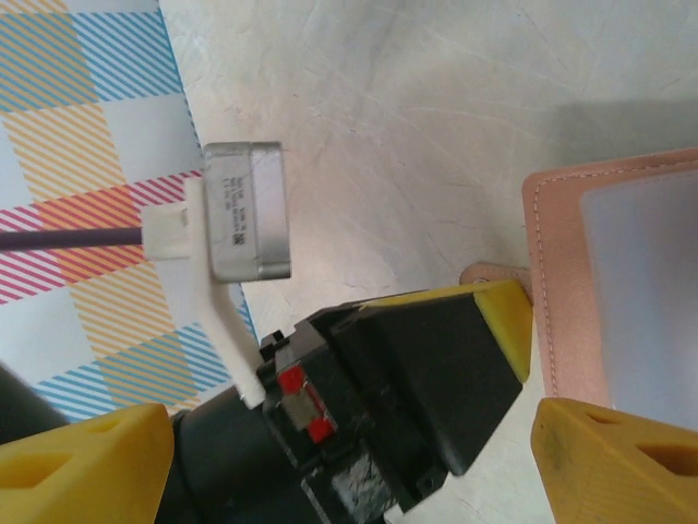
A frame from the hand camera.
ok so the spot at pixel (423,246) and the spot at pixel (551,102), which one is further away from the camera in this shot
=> The spot at pixel (423,246), by depth.
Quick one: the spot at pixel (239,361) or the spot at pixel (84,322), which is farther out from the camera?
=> The spot at pixel (84,322) is the farther one.
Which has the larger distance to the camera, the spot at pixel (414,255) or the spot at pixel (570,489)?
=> The spot at pixel (414,255), it's more distant.
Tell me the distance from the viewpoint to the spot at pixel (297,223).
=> The spot at pixel (297,223) sits about 31.7 cm away.
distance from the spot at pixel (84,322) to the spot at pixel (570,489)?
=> They're about 49.0 cm apart.
